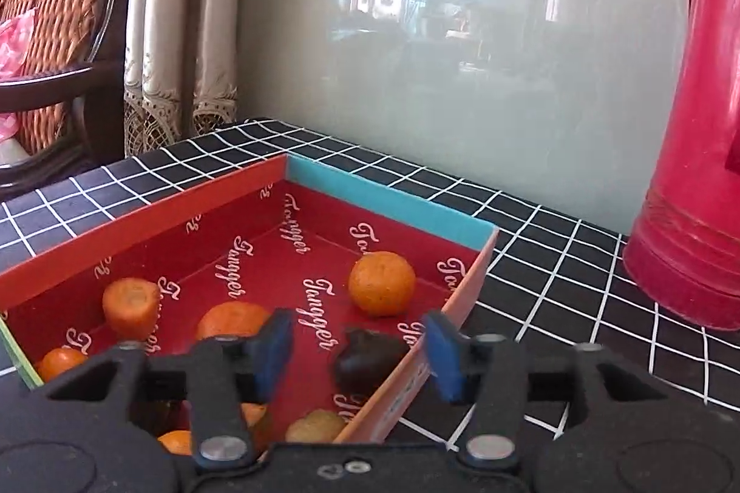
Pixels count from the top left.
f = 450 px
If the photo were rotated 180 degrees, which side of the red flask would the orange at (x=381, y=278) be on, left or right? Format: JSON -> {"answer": "right"}
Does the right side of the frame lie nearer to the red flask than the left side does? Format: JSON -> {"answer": "yes"}
